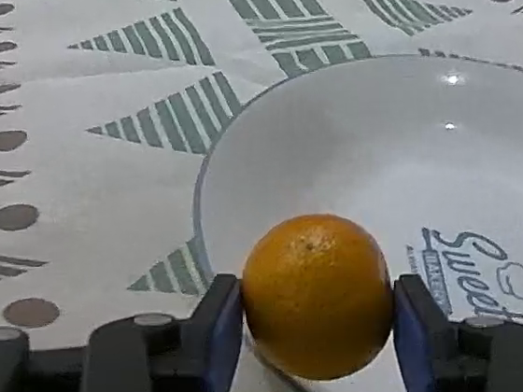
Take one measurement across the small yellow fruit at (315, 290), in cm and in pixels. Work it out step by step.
Real size ≈ 3.5 cm
Endpoints: (303, 215), (330, 378)
Size in pixels = √((330 − 303)² + (378 − 215)²) = 165 px
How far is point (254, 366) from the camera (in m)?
0.21
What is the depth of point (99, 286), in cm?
22.4
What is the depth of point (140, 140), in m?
0.29
